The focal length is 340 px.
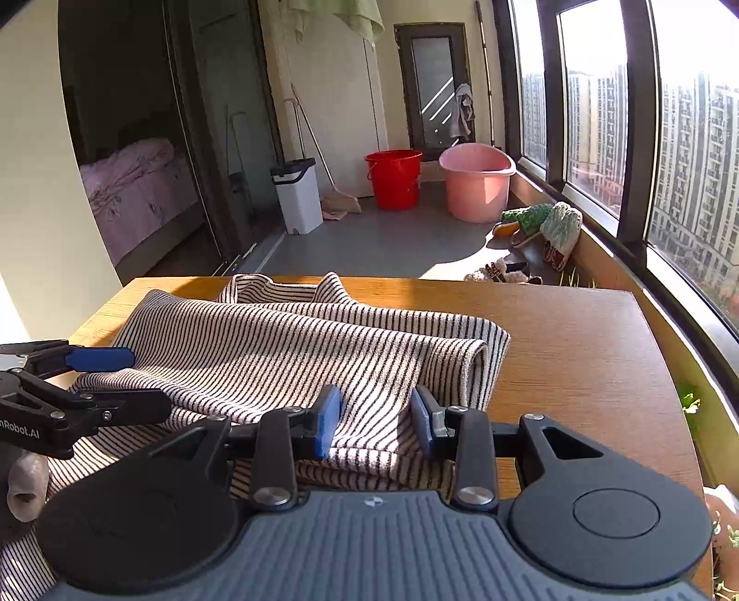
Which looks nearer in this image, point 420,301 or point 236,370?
point 236,370

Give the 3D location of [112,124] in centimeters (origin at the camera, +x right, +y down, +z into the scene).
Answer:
(-130.9, -96.9, 116.2)

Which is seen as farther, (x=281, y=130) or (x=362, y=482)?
(x=281, y=130)

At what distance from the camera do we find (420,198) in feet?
6.614

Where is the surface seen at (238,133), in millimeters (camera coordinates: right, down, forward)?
(-810, -1106, 1764)

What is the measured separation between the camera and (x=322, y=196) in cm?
200.6

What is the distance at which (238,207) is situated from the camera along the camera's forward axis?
4.964ft

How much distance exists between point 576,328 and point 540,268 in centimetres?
115.3

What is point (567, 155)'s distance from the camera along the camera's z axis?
51.36 inches

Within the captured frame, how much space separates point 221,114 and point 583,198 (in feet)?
6.318

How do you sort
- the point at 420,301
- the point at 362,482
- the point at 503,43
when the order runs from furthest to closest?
the point at 503,43
the point at 420,301
the point at 362,482

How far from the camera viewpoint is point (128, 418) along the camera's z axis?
5.40 inches

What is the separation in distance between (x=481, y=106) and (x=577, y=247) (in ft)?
4.181

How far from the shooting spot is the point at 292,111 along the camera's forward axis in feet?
6.065

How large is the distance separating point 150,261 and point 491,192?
1863 millimetres

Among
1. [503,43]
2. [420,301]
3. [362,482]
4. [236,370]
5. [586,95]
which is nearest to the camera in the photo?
[362,482]

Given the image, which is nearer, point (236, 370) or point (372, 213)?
point (236, 370)

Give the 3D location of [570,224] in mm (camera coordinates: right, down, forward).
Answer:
(727, -341, 1099)

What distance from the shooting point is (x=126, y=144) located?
1.291 m

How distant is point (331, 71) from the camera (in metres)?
1.728

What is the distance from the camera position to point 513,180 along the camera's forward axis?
1781 millimetres

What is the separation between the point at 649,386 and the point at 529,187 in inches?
67.09

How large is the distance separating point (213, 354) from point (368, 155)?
2.019m
